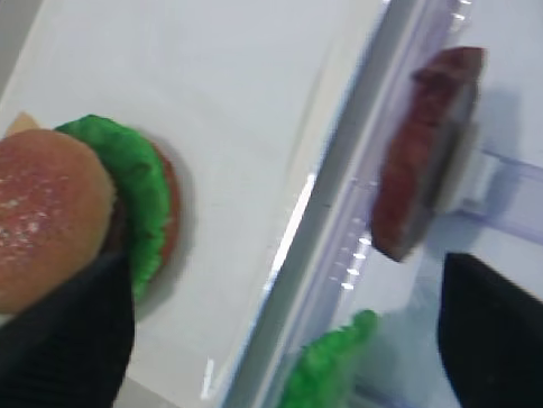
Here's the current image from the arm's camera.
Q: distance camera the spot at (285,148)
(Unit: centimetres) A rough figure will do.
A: roughly 30cm
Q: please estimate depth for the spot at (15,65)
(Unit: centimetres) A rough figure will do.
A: roughly 39cm
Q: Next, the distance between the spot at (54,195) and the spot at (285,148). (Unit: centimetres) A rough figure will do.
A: roughly 12cm
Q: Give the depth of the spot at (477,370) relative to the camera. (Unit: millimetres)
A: roughly 102mm
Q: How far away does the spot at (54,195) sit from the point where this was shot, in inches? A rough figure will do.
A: roughly 11in
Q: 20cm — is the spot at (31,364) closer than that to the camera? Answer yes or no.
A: yes
